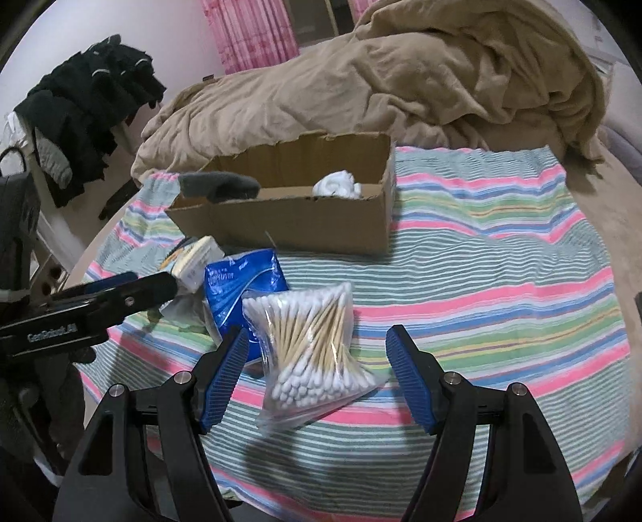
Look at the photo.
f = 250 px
Prompt: Say whether the spot at x=208, y=157 is located less than 0.22 m from the camera that shot this.
Response: No.

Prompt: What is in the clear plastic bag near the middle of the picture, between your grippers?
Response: Cotton swabs

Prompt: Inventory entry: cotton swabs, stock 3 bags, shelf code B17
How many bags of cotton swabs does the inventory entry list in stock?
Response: 3 bags

Prompt: Check whether the distance from the camera to the striped cloth at pixel x=502, y=281 is below 0.33 m.
Response: Yes.

Prompt: Which is farther out, the blue packet at pixel x=241, y=289 or the box at pixel x=301, y=225?
Response: The box.

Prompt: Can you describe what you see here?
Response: Two black robot grippers reach over a striped cloth on a bed, where a bag of cotton swabs, a blue packet and an open cardboard box sit in front of a heaped tan blanket.

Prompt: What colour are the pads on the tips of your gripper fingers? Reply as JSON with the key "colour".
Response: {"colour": "blue"}

